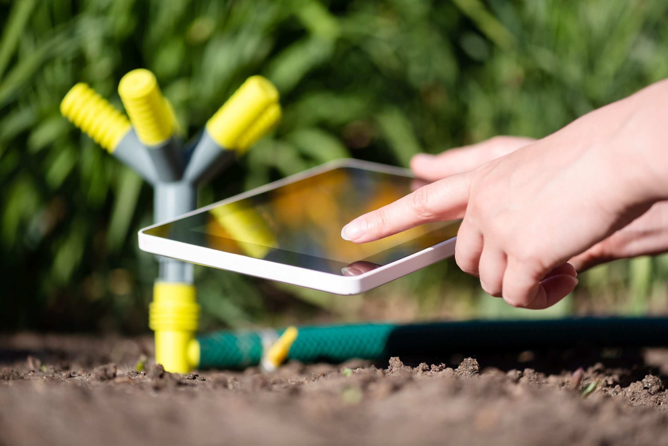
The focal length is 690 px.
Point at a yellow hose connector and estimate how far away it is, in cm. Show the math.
Position in the image: (175, 326)
Opposite edges: (171, 281), (179, 372)
Size in the image = √((179 - 171)² + (372 - 281)²) = 91 px
Real size ≈ 5.6 cm
Distance from the camera = focal length · real size / size in the image = 690 · 5.6 / 91 = 42.5 cm
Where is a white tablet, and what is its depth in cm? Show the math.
Position in the image: (307, 231)
Opposite edges: (139, 236), (457, 226)
Size in the image = √((457 - 139)² + (236 - 226)²) = 318 px
Real size ≈ 18.8 cm
Distance from the camera = focal length · real size / size in the image = 690 · 18.8 / 318 = 40.8 cm
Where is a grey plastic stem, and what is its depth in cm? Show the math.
Position in the image: (167, 210)
Opposite edges: (173, 182), (174, 281)
Size in the image = √((174 - 173)² + (281 - 182)²) = 99 px
Real size ≈ 6.3 cm
Distance from the camera = focal length · real size / size in the image = 690 · 6.3 / 99 = 43.9 cm
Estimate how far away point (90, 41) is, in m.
0.613
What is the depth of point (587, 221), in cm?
32.1
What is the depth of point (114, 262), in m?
0.648
